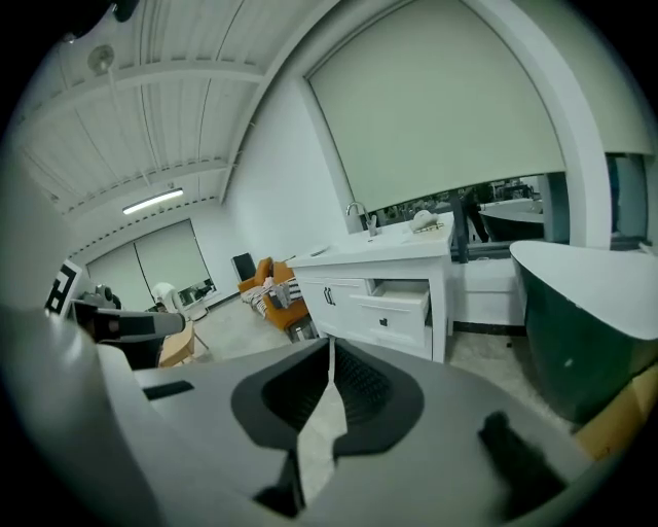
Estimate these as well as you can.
- How far from the camera would you say the open drawer located at [396, 306] is, in mm?
- 506 millimetres, roughly.
- Quick one: depth of pixel [397, 316], in mm?
- I'd say 520 millimetres.
- What's the z-distance of pixel [313, 120] from the camera, in mm?
- Close to 1086 millimetres.
- camera to pixel [318, 286] distance pls
(in mm)
- The camera is 1026 millimetres from pixel [318, 286].
- Range to pixel [256, 222], in mm?
- 2597 millimetres from the camera.
